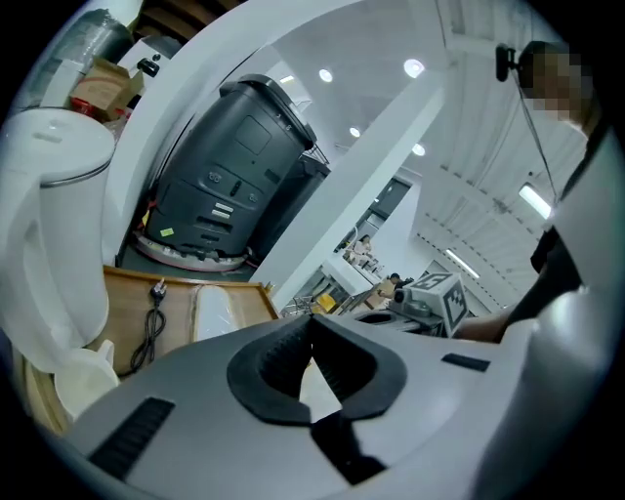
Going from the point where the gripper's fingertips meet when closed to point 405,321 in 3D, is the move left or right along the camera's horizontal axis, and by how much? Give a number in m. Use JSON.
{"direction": "right", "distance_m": 0.113}

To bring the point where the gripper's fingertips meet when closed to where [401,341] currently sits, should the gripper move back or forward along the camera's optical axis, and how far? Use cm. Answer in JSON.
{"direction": "back", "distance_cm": 5.1}

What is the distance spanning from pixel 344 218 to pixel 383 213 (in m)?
6.066

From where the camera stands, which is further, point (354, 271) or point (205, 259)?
point (354, 271)

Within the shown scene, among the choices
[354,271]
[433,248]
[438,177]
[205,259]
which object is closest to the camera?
[205,259]

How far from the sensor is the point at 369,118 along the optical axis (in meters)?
3.818

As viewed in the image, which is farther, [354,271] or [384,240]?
[384,240]

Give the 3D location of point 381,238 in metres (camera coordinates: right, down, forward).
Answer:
(2.748, -0.302, 5.421)

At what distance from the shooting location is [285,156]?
28.51 inches

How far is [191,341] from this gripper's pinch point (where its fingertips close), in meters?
0.281

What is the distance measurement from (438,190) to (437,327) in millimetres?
3278

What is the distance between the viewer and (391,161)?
27.35 inches

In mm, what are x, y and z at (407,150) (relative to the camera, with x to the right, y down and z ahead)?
(603, -598, 723)

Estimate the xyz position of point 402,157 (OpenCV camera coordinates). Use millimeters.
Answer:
(564, -547, 737)

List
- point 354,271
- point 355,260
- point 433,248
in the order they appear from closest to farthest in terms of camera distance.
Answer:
point 354,271
point 355,260
point 433,248

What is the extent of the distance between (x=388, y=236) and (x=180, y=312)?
6053 millimetres

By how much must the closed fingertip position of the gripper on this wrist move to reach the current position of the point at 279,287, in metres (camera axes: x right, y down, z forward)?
(-0.187, 0.183, 0.705)

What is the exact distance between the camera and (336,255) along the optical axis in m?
1.365

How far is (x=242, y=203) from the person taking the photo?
72.5 centimetres

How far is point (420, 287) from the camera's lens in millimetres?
181

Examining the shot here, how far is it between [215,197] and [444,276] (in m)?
0.826

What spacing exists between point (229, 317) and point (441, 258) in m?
6.281

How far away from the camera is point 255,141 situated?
56.2 centimetres

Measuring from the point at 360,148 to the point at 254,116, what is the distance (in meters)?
0.589

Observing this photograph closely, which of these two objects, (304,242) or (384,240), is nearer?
(304,242)

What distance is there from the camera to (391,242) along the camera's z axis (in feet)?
17.094

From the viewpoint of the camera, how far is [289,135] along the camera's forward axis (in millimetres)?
647
